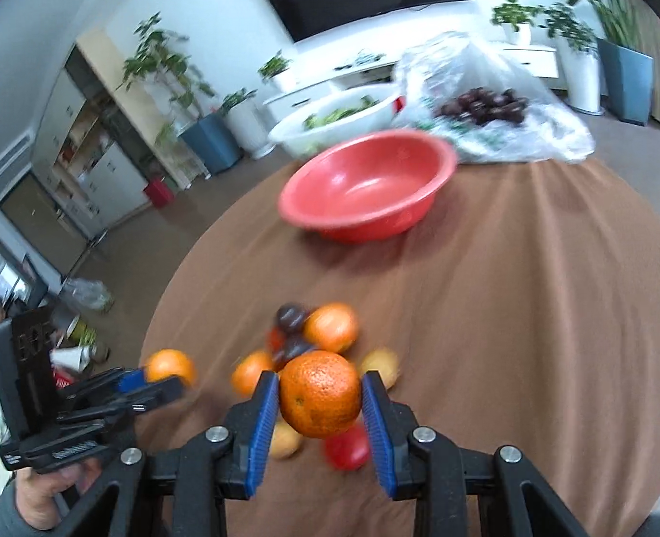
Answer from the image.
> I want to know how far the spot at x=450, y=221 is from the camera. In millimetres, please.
Roughly 280 mm.
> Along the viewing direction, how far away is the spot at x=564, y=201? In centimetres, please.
Roughly 23.6 cm.
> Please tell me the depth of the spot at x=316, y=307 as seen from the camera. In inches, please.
Roughly 10.6 in.
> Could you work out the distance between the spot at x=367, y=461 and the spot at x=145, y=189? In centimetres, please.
Roughly 337.6 cm.
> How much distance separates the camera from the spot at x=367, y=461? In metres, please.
Roughly 0.158 m.
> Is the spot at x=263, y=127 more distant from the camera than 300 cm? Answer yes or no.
No.
